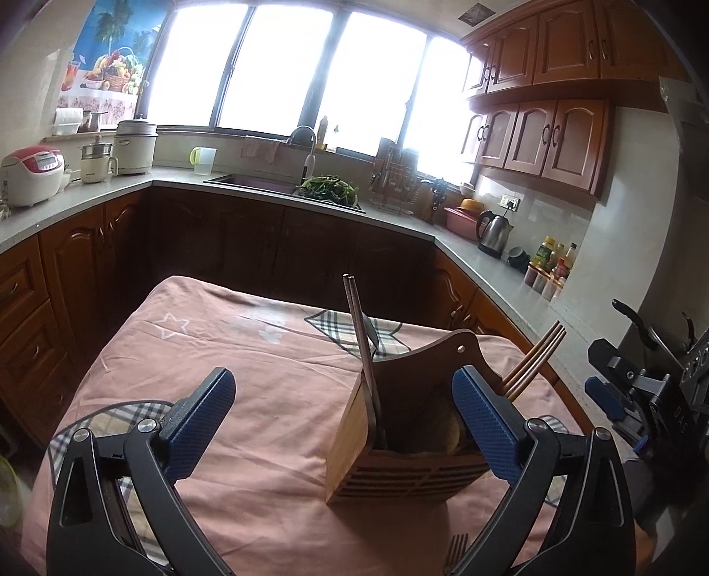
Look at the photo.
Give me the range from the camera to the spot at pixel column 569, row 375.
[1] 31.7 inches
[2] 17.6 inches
2

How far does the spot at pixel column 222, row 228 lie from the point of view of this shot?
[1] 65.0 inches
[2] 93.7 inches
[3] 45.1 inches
3

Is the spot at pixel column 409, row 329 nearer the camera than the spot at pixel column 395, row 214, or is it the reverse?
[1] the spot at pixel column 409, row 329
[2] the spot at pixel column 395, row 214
1

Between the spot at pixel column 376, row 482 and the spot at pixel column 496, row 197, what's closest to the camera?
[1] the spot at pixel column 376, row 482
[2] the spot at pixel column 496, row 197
1

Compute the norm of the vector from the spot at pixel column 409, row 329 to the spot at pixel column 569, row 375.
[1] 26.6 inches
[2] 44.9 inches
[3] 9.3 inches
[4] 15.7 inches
4

